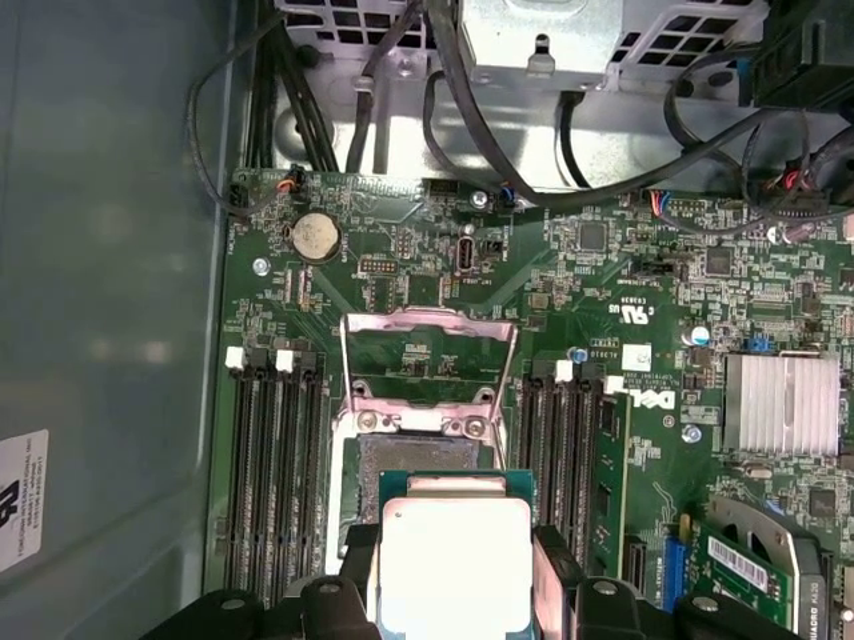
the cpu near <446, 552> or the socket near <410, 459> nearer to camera cpu
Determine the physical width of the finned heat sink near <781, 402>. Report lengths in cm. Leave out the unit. 4.6
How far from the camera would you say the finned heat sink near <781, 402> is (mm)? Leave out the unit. 224
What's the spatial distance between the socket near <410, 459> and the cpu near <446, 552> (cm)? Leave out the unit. 8.1
